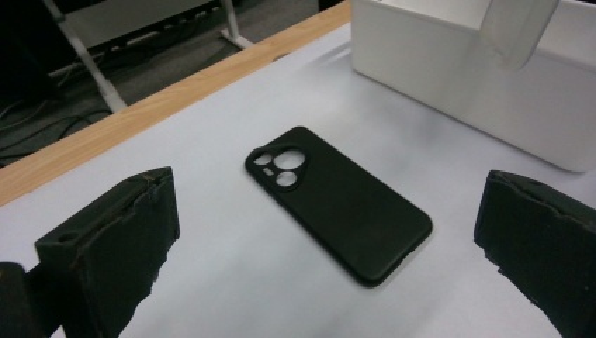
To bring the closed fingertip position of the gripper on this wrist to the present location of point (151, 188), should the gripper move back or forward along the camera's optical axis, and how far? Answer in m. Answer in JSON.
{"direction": "back", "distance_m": 0.038}

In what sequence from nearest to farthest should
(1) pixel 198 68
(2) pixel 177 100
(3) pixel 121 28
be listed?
(2) pixel 177 100, (3) pixel 121 28, (1) pixel 198 68

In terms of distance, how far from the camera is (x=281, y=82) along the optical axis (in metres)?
0.387

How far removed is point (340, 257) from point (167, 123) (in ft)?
0.831

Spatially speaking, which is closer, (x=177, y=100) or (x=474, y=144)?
(x=474, y=144)

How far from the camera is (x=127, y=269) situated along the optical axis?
2.62 inches

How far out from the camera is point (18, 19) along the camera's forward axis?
1361 millimetres

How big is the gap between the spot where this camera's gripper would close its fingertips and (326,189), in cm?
14.8

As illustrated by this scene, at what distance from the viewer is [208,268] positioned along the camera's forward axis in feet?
0.764

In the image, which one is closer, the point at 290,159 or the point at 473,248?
the point at 473,248

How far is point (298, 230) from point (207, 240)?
7.5 cm

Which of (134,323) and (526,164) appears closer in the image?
(134,323)

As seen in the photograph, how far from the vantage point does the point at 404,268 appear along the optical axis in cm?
22.0

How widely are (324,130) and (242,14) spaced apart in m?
2.044

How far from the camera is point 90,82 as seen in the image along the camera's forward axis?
5.425 feet

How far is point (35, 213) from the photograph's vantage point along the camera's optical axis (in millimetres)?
282

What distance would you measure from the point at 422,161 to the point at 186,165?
22.9 centimetres

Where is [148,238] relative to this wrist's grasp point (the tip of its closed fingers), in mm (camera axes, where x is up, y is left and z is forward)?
(-9, 46, -39)

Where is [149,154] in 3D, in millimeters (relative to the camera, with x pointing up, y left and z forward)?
(16, 157, 322)

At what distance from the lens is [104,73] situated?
1698 millimetres

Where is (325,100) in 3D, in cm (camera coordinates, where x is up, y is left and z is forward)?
(8.0, -3.2, 35.5)

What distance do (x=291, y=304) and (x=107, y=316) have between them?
0.166 m

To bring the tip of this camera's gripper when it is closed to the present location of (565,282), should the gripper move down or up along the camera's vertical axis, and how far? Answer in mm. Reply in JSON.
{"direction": "down", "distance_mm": 17}

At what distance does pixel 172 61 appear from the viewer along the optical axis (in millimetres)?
1729

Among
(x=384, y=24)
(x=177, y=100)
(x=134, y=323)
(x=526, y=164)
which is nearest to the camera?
(x=134, y=323)

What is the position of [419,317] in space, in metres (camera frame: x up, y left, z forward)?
(-0.097, -0.079, 0.199)

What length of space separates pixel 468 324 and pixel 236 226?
0.589ft
